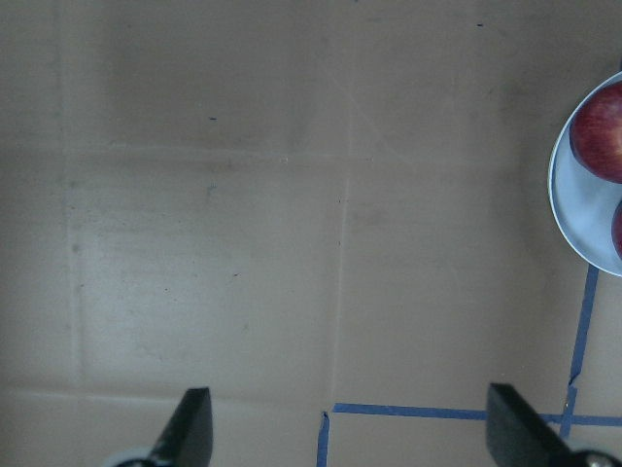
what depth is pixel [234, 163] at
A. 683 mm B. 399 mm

B. 399 mm

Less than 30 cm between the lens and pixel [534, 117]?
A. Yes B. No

B. No

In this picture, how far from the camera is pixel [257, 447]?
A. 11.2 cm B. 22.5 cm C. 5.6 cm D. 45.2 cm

D. 45.2 cm

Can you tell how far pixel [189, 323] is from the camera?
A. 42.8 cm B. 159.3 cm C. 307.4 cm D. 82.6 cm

A. 42.8 cm

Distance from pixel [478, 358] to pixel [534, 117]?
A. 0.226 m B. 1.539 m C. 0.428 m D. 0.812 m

A. 0.226 m

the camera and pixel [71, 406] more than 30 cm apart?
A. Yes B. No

A. Yes

